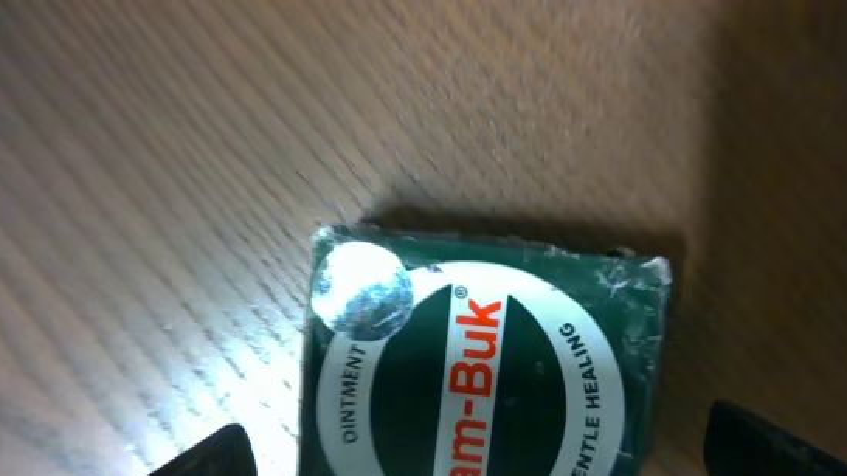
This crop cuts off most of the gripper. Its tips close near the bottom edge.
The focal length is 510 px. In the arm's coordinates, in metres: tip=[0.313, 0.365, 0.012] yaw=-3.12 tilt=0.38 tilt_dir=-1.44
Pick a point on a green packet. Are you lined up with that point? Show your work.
Green packet: pixel (486, 338)
Spot straight below the gripper: (464, 461)
Error right in the image ≈ 0.004 m
Error up in the image ≈ 0.025 m
Image right, in the arm's axes = (cos(yaw), sin(yaw)) = (cos(-3.12), sin(-3.12)) = (-1.000, -0.022)
Image up, in the arm's axes = (-sin(yaw), cos(yaw)) = (0.022, -1.000)
Move = error right * image right + error up * image up = 0.004 * (-1.000, -0.022) + 0.025 * (0.022, -1.000) = (-0.003, -0.025) m
New position = tip + move = (0.313, 0.365) + (-0.003, -0.025) = (0.310, 0.340) m
Distance to move = sqrt((-0.003)^2 + (-0.025)^2) = 0.025 m
Lined up (within 0.02 m)? 0.025 >= 0.02, so no
